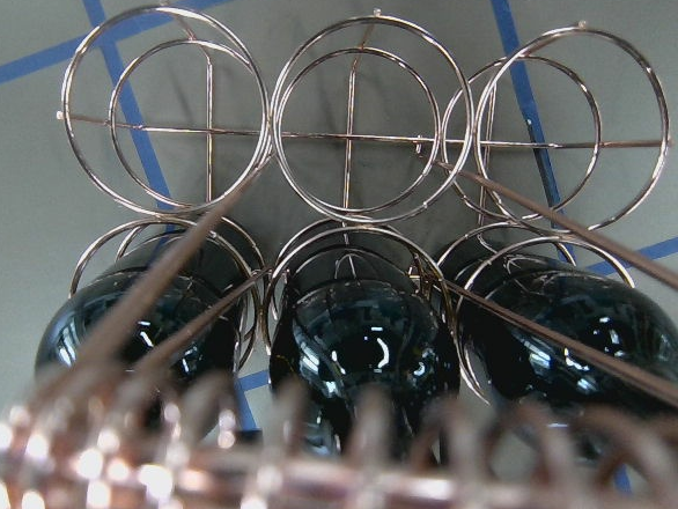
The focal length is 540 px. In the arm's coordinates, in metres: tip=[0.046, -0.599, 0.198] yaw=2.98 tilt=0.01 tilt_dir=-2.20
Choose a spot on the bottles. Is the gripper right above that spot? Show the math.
Bottles: at (360, 342)
Where the gripper would land: (348, 447)
Offset right in the image ≈ 0.007 m
Offset up in the image ≈ 0.026 m
Image right, in the arm's axes = (cos(yaw), sin(yaw)) = (cos(2.98), sin(2.98)) = (-0.987, 0.161)
Image up, in the arm's axes = (-sin(yaw), cos(yaw)) = (-0.161, -0.987)
Move = offset right * image right + offset up * image up = 0.007 * (-0.987, 0.161) + 0.026 * (-0.161, -0.987) = (-0.011, -0.025) m
New position = tip + move = (0.046, -0.599) + (-0.011, -0.025) = (0.035, -0.624) m
Distance to move = sqrt((-0.011)^2 + (-0.025)^2) = 0.027 m
Lined up (within 0.02 m)? 0.027 >= 0.02, so no
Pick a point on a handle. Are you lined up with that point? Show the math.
Handle: at (286, 481)
Where the gripper would land: (348, 447)
Offset right in the image ≈ -0.016 m
Offset up in the image ≈ 0.017 m (measured parallel to the ground, though from here the point appears below the landing spot)
Image right, in the arm's axes = (cos(yaw), sin(yaw)) = (cos(2.98), sin(2.98)) = (-0.987, 0.161)
Image up, in the arm's axes = (-sin(yaw), cos(yaw)) = (-0.161, -0.987)
Move = offset right * image right + offset up * image up = -0.016 * (-0.987, 0.161) + 0.017 * (-0.161, -0.987) = (0.013, -0.019) m
New position = tip + move = (0.046, -0.599) + (0.013, -0.019) = (0.059, -0.618) m
Distance to move = sqrt(0.013^2 + (-0.019)^2) = 0.023 m
Lined up (within 0.02 m)? 0.023 >= 0.02, so no
